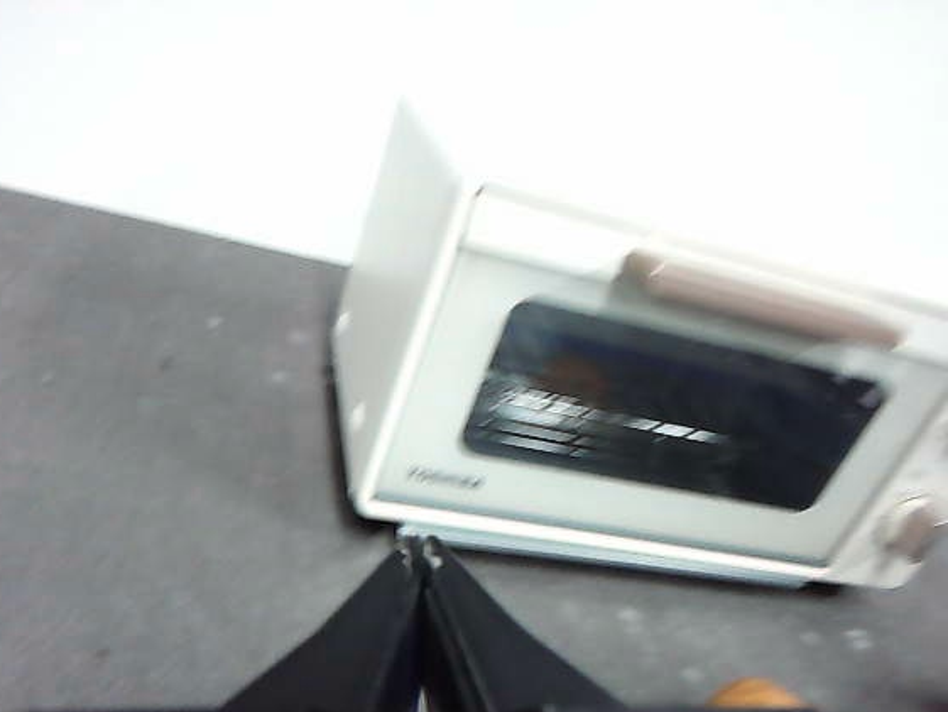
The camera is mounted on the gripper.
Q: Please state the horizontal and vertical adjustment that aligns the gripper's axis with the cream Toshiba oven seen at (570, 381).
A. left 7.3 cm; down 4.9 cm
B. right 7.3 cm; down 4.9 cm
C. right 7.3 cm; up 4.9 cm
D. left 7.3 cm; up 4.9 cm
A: B
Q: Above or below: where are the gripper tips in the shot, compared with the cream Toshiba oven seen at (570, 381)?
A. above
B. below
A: B
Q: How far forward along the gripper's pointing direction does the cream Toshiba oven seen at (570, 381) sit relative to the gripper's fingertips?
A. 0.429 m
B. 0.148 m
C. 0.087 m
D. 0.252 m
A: D
